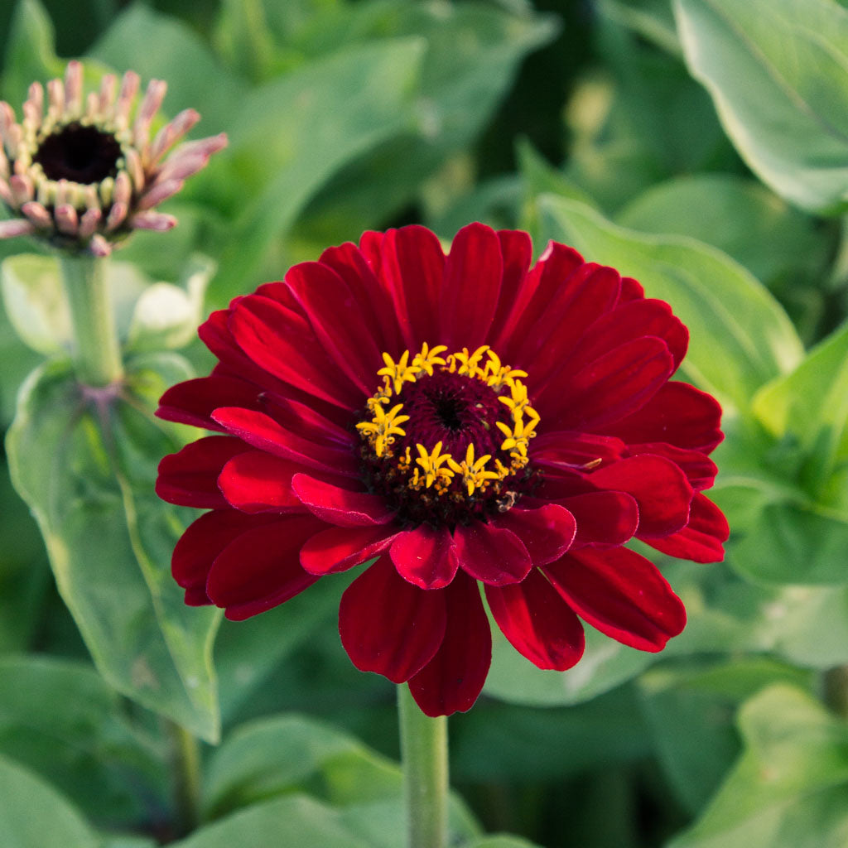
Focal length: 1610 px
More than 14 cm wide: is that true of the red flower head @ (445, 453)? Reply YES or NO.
NO
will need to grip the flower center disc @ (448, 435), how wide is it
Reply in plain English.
Approximately 2.3 cm.
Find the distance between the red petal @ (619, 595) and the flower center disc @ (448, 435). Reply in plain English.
Close to 3.4 cm.
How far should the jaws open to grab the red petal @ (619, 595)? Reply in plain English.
That'd be about 1.0 cm.
